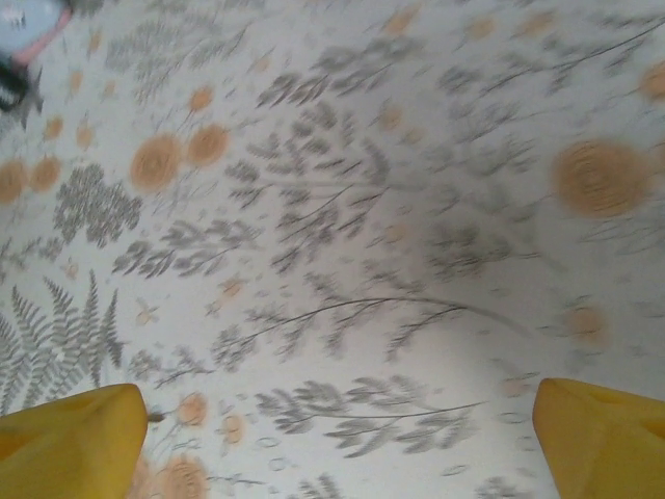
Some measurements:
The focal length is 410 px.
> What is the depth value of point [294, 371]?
~20.9 cm.
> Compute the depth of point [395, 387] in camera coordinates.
~19.1 cm.
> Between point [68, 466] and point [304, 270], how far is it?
~15.7 cm.
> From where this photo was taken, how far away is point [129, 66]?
~30.8 cm.
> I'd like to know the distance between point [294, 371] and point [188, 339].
~6.9 cm.
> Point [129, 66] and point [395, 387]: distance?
~30.1 cm.
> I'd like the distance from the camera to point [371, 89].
~23.5 cm.
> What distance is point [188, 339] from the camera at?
~23.4 cm.
